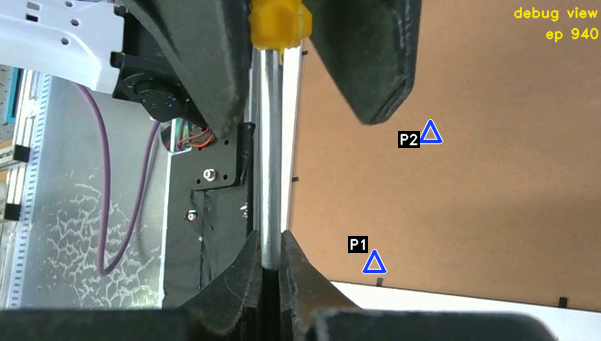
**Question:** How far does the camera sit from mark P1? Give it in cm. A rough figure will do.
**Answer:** 32 centimetres.

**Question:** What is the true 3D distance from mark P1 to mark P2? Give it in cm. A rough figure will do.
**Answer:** 11 centimetres.

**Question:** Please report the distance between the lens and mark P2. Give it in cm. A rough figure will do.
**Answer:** 32 centimetres.

